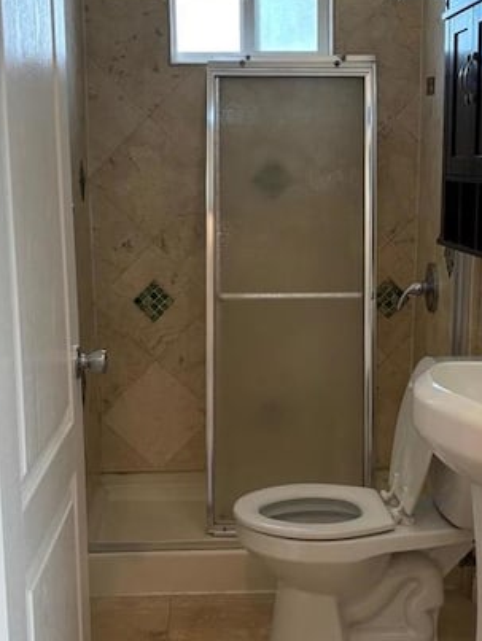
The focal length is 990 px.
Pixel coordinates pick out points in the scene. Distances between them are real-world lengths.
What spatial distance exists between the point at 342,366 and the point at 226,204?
69cm

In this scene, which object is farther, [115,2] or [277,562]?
[115,2]

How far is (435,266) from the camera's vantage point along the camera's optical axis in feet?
10.8

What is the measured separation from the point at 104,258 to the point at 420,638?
70.5 inches

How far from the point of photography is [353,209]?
339 centimetres

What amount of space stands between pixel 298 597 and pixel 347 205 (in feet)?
4.57

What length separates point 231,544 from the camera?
3127mm

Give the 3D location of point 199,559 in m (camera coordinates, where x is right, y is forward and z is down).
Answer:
(-0.13, 3.10, 0.75)

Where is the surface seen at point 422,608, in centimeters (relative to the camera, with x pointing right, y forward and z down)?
(49, 262, 78)

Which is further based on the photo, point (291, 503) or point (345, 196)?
point (345, 196)

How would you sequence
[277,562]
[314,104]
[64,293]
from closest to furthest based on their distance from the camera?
[64,293], [277,562], [314,104]

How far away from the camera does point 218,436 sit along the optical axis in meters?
3.40

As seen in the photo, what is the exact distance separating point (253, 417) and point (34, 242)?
1.93 m

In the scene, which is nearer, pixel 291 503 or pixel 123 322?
pixel 291 503

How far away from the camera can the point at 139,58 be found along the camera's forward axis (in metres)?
3.58

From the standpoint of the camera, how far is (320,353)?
3427 mm

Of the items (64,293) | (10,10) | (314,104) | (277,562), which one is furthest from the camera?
(314,104)

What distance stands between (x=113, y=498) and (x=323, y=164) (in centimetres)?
141

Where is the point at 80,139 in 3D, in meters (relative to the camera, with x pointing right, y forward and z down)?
(-0.55, 3.48, -0.62)

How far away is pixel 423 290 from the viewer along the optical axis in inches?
130

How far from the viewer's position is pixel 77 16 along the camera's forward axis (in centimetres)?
341

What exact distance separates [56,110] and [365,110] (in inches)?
67.0

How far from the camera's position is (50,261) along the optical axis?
5.66ft
